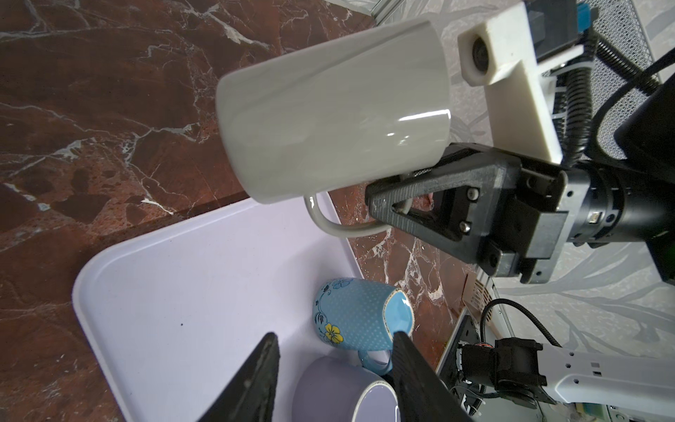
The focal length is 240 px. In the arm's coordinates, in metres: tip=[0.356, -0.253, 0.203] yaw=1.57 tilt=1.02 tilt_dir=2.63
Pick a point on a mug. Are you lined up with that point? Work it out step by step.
Mug: at (329, 109)
Where the gripper would land, going straight down: (212, 327)
Offset right in the picture ≈ -0.013 m, after correcting for the viewing angle (in raw pixels, the point is right of the landing spot)
Offset up in the picture ≈ 0.094 m
Picture right, in the arm's axes = (cos(yaw), sin(yaw)) = (cos(1.57), sin(1.57)) = (0.001, 1.000)
Picture up, in the arm's axes = (-sin(yaw), cos(yaw)) = (-1.000, 0.001)
Move = offset right * picture right + offset up * picture up = -0.013 * (0.001, 1.000) + 0.094 * (-1.000, 0.001) = (-0.094, -0.013) m
New position = tip + move = (0.356, -0.253) + (-0.094, -0.013) = (0.262, -0.266) m
Distance to move = sqrt((-0.094)^2 + (-0.013)^2) = 0.095 m
Lined up (within 0.02 m)? 0.095 >= 0.02, so no
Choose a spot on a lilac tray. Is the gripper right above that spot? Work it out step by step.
Lilac tray: at (183, 292)
Where the gripper would land, going straight down: (212, 327)
Offset right in the picture ≈ -0.030 m
Offset up in the picture ≈ 0.028 m
Picture right, in the arm's axes = (cos(yaw), sin(yaw)) = (cos(1.57), sin(1.57)) = (0.001, 1.000)
Picture up, in the arm's axes = (-sin(yaw), cos(yaw)) = (-1.000, 0.001)
Move = offset right * picture right + offset up * picture up = -0.030 * (0.001, 1.000) + 0.028 * (-1.000, 0.001) = (-0.028, -0.030) m
New position = tip + move = (0.356, -0.253) + (-0.028, -0.030) = (0.328, -0.283) m
Distance to move = sqrt((-0.028)^2 + (-0.030)^2) = 0.041 m
Lined up (within 0.02 m)? 0.041 >= 0.02, so no
